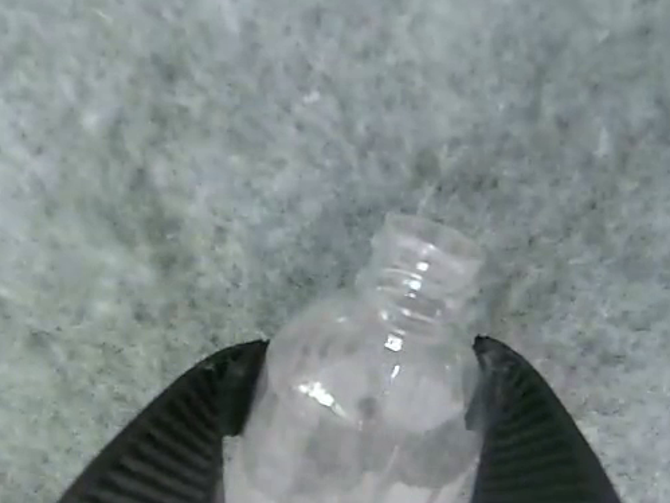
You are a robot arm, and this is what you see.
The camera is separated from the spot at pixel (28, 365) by 0.128 m.
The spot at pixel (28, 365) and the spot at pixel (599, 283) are 0.118 m apart.
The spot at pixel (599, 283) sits 0.121 m from the camera.
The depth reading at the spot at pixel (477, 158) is 0.112 m.
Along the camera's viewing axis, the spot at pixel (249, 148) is 0.112 m out.
